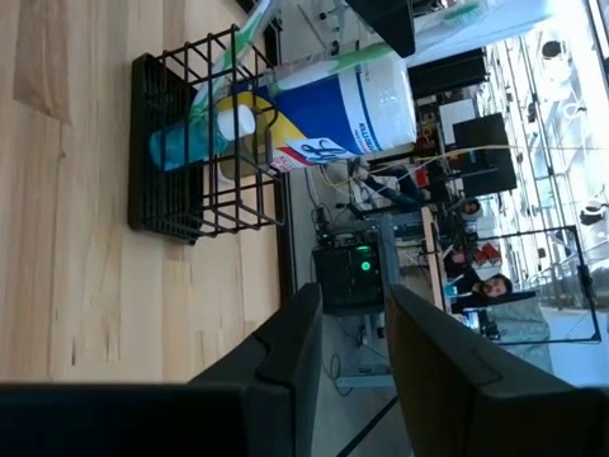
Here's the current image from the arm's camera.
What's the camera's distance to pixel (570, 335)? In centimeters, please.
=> ~360.1 centimeters
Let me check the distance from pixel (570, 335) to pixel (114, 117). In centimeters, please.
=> ~426.8 centimeters
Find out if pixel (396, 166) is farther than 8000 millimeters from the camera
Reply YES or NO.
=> NO
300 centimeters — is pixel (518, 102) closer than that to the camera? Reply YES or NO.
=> NO
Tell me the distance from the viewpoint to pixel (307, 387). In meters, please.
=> ~0.073 meters
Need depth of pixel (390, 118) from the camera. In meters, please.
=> ~0.370 meters
